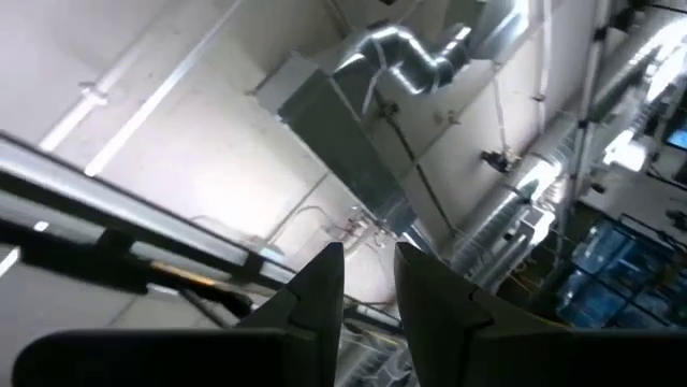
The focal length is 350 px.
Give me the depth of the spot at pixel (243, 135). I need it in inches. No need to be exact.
89 inches
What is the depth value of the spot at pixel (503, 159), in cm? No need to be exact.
441 centimetres
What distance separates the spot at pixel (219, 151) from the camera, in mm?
2212 millimetres
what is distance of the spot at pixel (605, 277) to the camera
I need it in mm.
5565 millimetres
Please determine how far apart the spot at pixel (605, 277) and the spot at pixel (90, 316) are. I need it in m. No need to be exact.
6.79 metres
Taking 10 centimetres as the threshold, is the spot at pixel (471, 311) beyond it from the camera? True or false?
False
